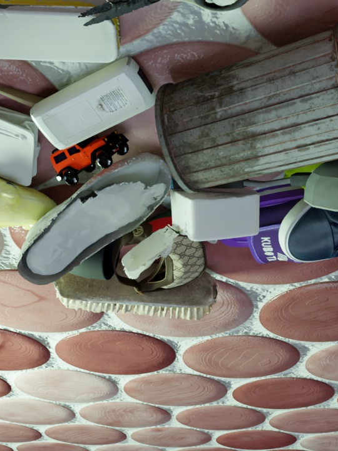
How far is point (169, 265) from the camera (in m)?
0.835
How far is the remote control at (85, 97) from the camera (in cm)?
63.8
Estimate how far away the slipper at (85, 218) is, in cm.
76.1
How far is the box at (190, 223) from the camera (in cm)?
72.9
